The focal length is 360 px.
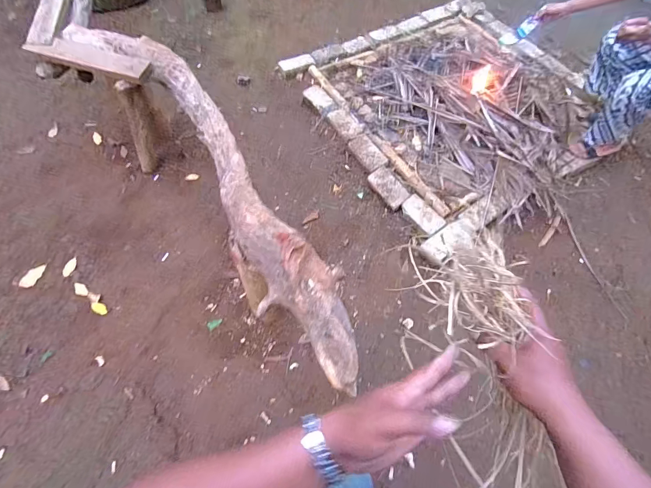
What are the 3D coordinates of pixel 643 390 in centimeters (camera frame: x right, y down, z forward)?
(124.2, 57.1, 141.5)

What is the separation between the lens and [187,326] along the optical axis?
146.8 centimetres

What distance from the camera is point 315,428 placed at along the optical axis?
1.137 feet

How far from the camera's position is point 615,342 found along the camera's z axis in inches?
58.80

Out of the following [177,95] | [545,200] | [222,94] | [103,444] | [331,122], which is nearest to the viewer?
[103,444]

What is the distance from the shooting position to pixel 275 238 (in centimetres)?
94.5

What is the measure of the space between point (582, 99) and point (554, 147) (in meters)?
0.78

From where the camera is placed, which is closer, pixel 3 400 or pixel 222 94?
pixel 3 400

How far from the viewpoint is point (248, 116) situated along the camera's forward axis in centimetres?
207.4

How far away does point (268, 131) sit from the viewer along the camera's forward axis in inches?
78.83

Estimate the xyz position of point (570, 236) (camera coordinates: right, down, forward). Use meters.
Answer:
(1.171, -0.035, 1.730)

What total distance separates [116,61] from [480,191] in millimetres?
1686

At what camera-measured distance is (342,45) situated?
2.37 meters

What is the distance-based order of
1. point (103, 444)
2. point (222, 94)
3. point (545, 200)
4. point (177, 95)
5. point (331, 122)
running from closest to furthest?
point (103, 444) → point (177, 95) → point (545, 200) → point (331, 122) → point (222, 94)

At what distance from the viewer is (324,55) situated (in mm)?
2305

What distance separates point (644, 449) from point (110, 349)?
203.8 centimetres

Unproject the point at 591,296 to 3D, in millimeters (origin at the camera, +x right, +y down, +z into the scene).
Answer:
(1165, 231, 1589)

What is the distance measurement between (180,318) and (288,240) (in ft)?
2.60

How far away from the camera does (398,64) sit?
219.0 centimetres

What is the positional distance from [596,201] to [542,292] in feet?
2.04

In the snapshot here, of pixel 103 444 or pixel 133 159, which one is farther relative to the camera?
pixel 133 159

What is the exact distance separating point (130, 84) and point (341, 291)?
1223mm
